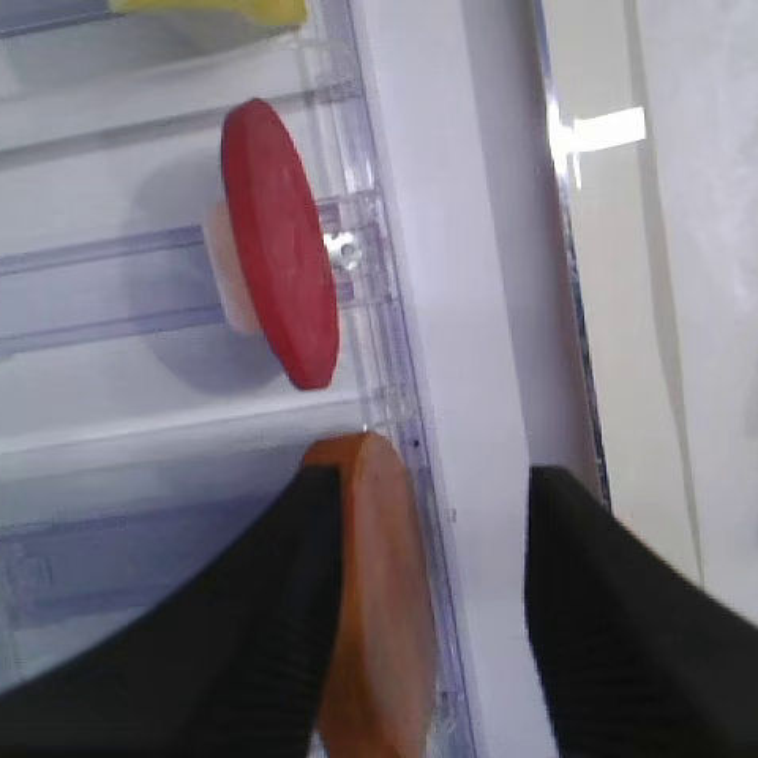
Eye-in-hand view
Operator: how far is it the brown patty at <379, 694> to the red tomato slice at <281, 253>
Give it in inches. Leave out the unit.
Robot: 4.4
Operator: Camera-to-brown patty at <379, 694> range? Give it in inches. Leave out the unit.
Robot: 7.3
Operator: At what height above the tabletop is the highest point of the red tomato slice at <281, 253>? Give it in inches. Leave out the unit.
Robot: 3.2
